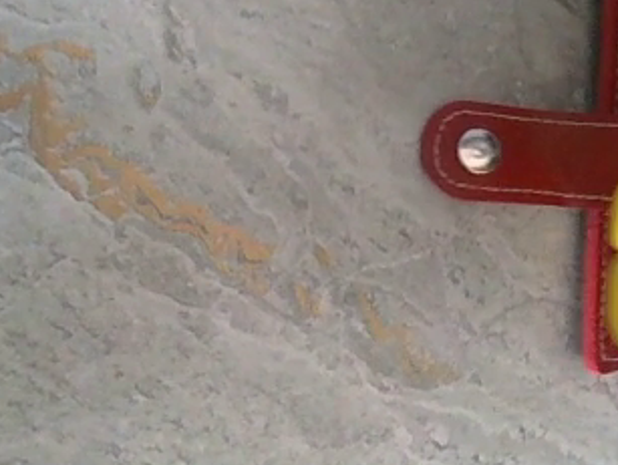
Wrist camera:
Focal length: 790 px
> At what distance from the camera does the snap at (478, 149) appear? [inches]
6.6 in
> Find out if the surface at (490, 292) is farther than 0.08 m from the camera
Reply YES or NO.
YES
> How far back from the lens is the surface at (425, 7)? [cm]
16.3 cm
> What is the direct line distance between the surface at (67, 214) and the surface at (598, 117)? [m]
0.111 m
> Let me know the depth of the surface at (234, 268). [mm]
155 mm
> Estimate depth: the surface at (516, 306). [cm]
18.3 cm
